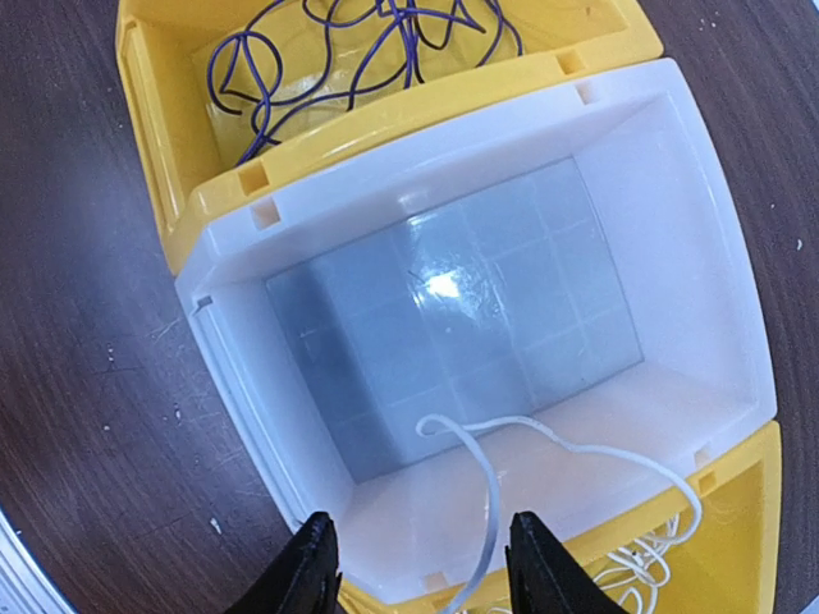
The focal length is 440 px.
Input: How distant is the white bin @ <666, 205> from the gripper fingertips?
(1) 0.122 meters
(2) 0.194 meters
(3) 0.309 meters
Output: 1
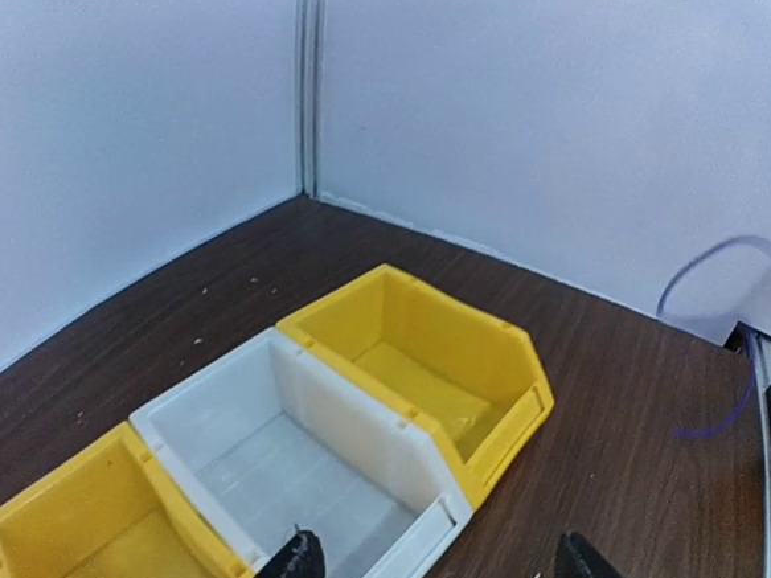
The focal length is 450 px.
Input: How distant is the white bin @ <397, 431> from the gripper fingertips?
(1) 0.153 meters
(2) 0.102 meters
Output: 1
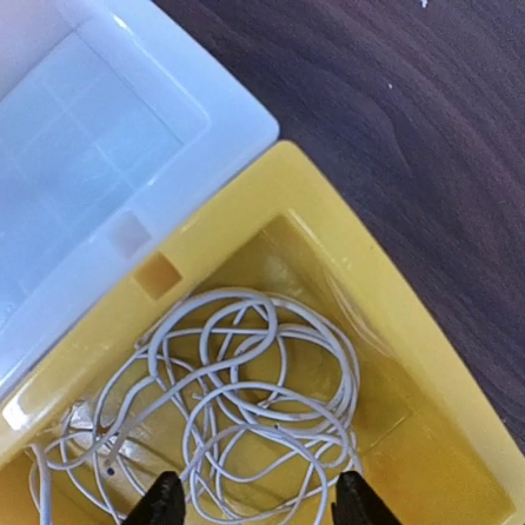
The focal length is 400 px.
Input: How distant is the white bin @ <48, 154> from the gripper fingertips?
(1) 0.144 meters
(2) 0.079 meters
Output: 1
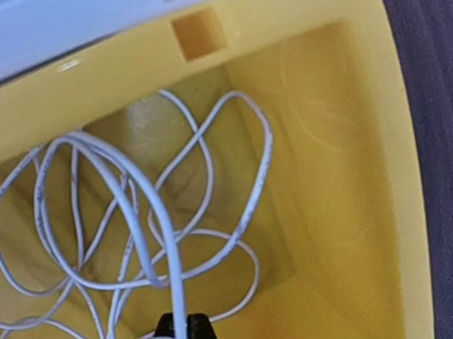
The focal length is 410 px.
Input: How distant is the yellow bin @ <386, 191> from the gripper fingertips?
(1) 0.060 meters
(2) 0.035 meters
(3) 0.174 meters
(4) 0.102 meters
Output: 1
